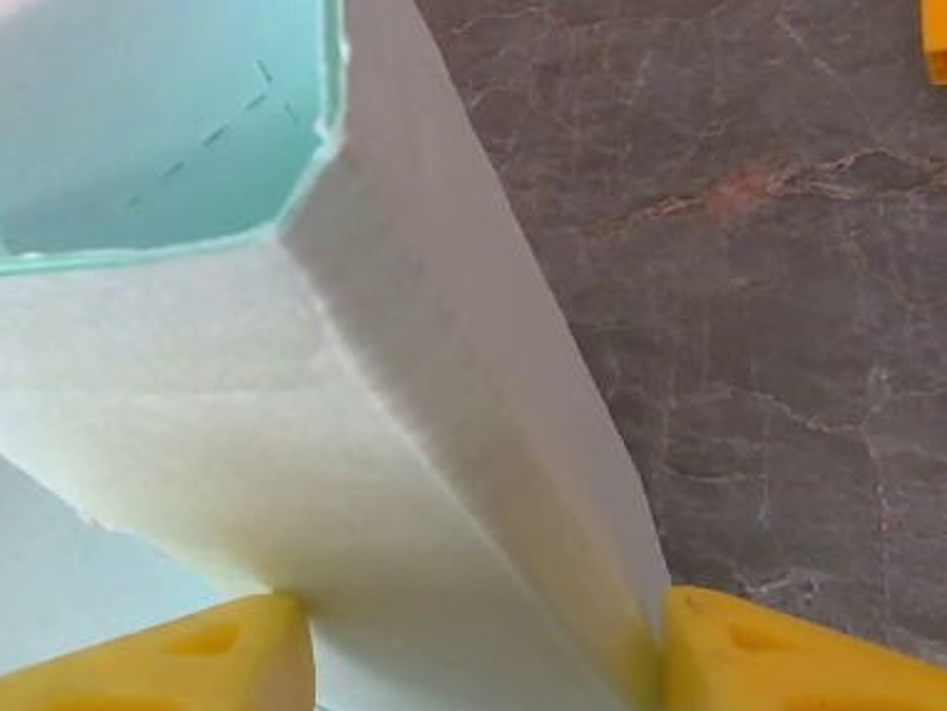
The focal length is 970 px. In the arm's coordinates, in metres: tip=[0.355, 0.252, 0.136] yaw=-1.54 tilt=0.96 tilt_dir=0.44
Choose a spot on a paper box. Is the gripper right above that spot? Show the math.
Paper box: at (249, 401)
Going straight down, the gripper lands at: (486, 633)
Error right in the image ~ 0.004 m
Error up in the image ~ 0.013 m
Image right, in the arm's axes = (cos(yaw), sin(yaw)) = (cos(-1.54), sin(-1.54)) = (0.031, -1.000)
Image up, in the arm's axes = (-sin(yaw), cos(yaw)) = (1.000, 0.031)
Move = error right * image right + error up * image up = 0.004 * (0.031, -1.000) + 0.013 * (1.000, 0.031) = (0.013, -0.004) m
Target = tip + move = (0.355, 0.252) + (0.013, -0.004) = (0.368, 0.248) m
Length of the move = sqrt(0.013**2 + (-0.004)**2) = 0.014 m
Lined up (within 0.02 m)? 0.014 < 0.02, so yes
